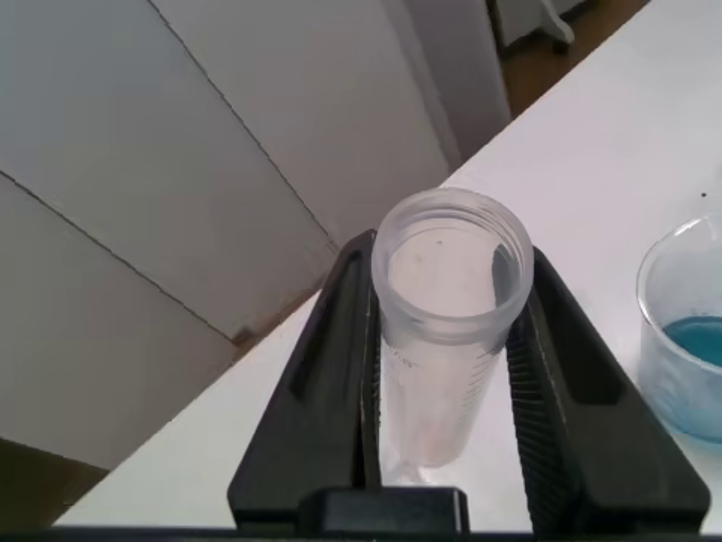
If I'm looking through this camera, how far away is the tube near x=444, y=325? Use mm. 93
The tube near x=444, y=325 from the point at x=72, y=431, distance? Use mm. 1187
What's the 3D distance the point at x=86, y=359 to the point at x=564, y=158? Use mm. 1035
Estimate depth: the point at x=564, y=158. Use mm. 394
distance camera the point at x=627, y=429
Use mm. 71
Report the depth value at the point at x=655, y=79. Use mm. 401
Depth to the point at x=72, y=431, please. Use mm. 1053
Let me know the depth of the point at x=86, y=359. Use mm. 1056
